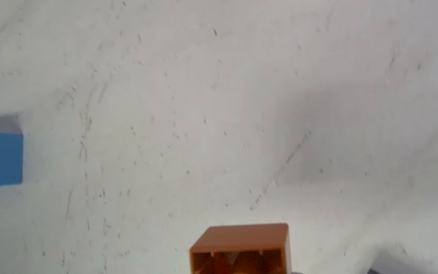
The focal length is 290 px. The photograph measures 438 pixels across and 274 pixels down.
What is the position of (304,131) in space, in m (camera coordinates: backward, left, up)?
(-0.162, -0.050, 0.003)

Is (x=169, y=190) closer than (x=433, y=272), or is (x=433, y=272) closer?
(x=433, y=272)

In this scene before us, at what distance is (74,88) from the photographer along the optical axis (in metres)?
0.223

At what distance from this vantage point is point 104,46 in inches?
8.52

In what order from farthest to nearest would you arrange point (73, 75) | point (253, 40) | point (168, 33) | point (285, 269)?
point (73, 75)
point (168, 33)
point (253, 40)
point (285, 269)

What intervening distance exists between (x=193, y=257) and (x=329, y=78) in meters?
0.114

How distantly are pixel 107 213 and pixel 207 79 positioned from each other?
0.101 m

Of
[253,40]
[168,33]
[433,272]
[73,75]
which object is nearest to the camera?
[433,272]

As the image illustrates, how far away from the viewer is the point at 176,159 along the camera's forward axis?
7.53 inches

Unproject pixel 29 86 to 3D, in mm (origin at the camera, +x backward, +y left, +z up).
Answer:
(-236, 126, 33)

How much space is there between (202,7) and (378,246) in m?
0.169

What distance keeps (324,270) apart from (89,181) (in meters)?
0.156

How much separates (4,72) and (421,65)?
279 millimetres

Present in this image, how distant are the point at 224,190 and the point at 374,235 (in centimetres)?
8.8

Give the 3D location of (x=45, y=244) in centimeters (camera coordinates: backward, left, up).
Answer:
(-22.2, 10.8, -6.4)

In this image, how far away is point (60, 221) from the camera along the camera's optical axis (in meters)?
0.219

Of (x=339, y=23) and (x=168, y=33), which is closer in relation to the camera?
(x=339, y=23)

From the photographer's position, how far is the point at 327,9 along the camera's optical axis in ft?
0.529

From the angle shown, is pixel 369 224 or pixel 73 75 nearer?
pixel 369 224

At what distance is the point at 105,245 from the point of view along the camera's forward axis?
206 mm

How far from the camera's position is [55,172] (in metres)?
0.223

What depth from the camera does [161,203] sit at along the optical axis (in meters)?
0.193

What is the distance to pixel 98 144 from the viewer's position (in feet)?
0.698
